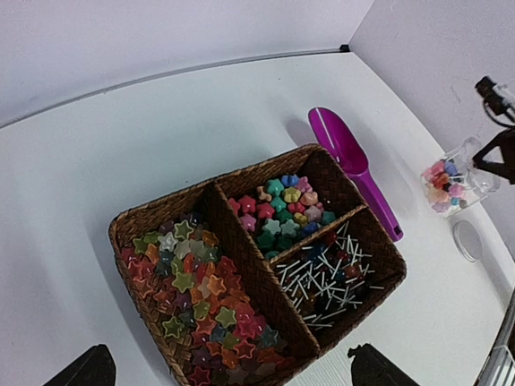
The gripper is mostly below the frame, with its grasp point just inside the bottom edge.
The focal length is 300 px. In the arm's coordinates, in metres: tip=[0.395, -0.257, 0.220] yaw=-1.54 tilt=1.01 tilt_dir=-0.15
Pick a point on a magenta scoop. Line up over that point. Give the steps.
Magenta scoop: at (334, 136)
Going straight down, the gripper lands at: (180, 370)
Gap right in the picture ≈ 0.200 m
Gap up in the picture ≈ 0.307 m
Picture right, in the arm's axes = (cos(yaw), sin(yaw)) = (cos(-1.54), sin(-1.54)) = (0.031, -1.000)
Picture up, in the arm's axes = (-sin(yaw), cos(yaw)) = (1.000, 0.031)
Move = gap right × picture right + gap up × picture up = 0.200 × (0.031, -1.000) + 0.307 × (1.000, 0.031) = (0.313, -0.190) m
New position = tip + move = (0.395, -0.257) + (0.313, -0.190) = (0.708, -0.447) m
Distance to move = √(0.313² + (-0.190)²) = 0.366 m
Lined up before moving (within 0.02 m)? 0.366 ≥ 0.02, so no
